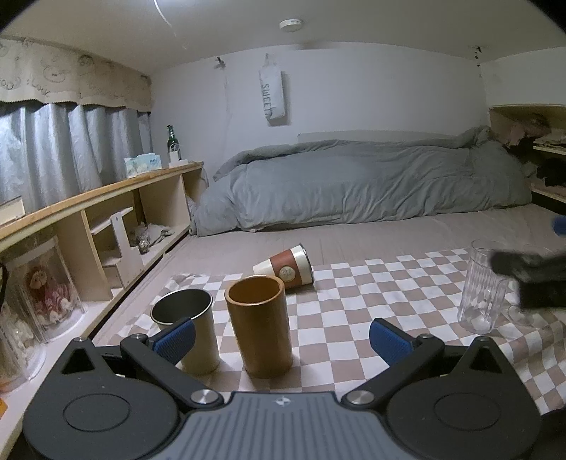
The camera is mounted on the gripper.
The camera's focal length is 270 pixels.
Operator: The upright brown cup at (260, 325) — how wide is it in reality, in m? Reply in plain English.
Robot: Measured across, the upright brown cup at (260, 325) comes to 0.065 metres.
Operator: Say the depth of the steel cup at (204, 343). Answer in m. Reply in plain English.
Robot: From where the picture was taken, the steel cup at (204, 343) is about 0.309 metres away.
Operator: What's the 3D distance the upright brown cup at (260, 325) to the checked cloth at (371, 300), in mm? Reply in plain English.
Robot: A straight line from the upright brown cup at (260, 325) to the checked cloth at (371, 300) would be 245 millimetres long.
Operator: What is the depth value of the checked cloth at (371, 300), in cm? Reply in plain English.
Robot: The distance between the lens and the checked cloth at (371, 300) is 44.8 centimetres.
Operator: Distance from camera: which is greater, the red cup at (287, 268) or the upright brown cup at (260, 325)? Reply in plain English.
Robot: Seen from the camera, of the red cup at (287, 268) and the upright brown cup at (260, 325) the further one is the red cup.
